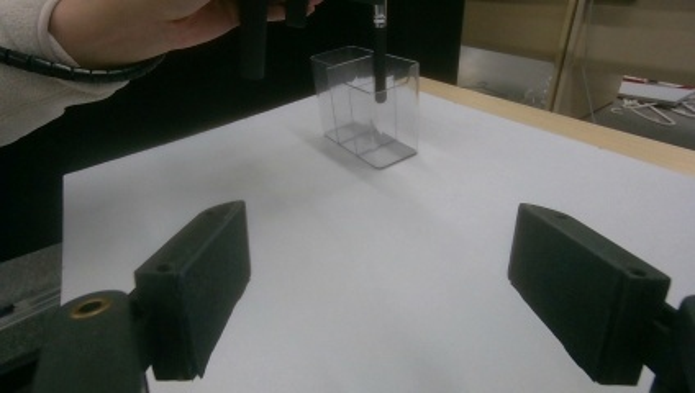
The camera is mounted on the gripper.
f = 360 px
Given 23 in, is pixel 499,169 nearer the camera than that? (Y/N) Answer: Y
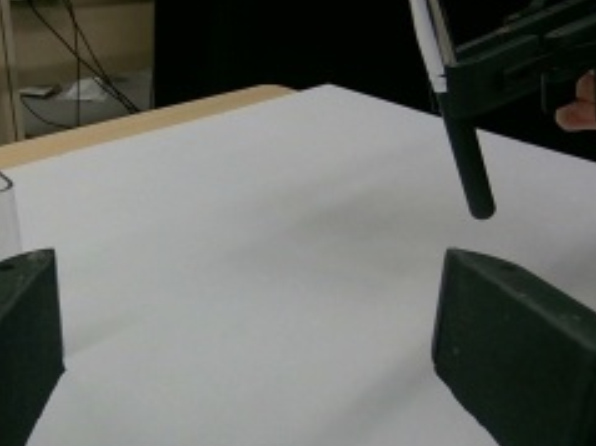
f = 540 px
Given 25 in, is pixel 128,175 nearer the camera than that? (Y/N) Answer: Y
